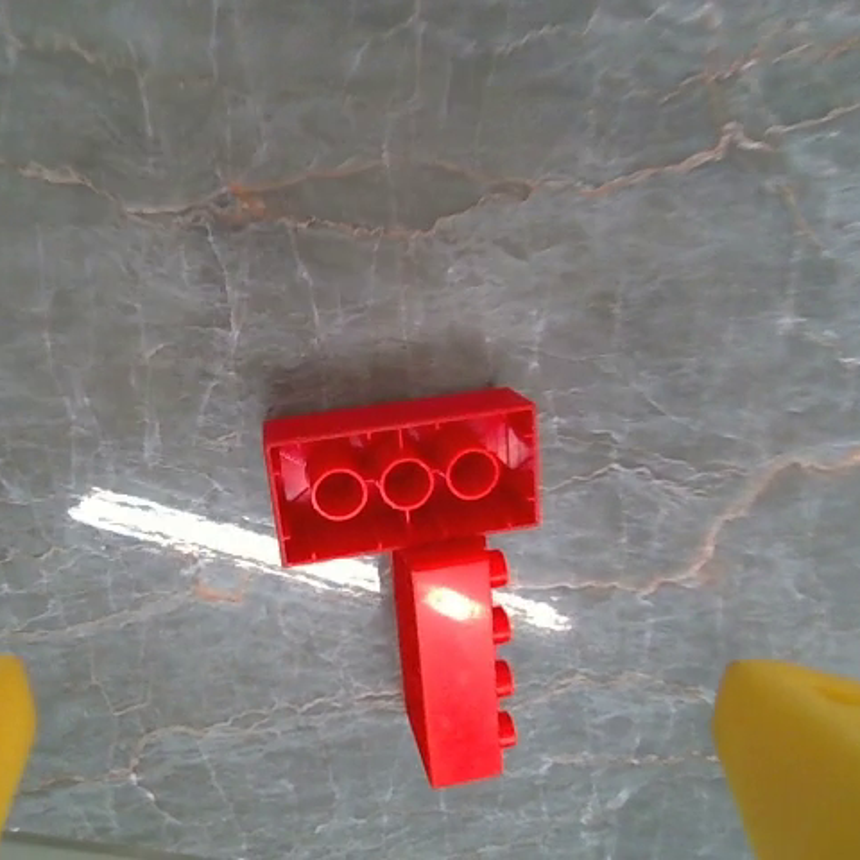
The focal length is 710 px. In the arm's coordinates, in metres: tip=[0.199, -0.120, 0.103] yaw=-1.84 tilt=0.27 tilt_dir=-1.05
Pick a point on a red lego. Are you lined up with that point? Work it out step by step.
Red lego: pixel (393, 475)
Where the gripper would land: (312, 502)
Error right in the image ≈ 0.021 m
Error up in the image ≈ 0.003 m
Image right, in the arm's axes = (cos(yaw), sin(yaw)) = (cos(-1.84), sin(-1.84)) = (-0.266, -0.964)
Image up, in the arm's axes = (-sin(yaw), cos(yaw)) = (0.964, -0.266)
Move = error right × image right + error up × image up = 0.021 × (-0.266, -0.964) + 0.003 × (0.964, -0.266) = (-0.003, -0.021) m
Target = tip + move = (0.199, -0.120) + (-0.003, -0.021) = (0.196, -0.141) m
Length of the move = √((-0.003)² + (-0.021)²) = 0.021 m
Lined up (within 0.02 m)? 0.021 ≥ 0.02, so no
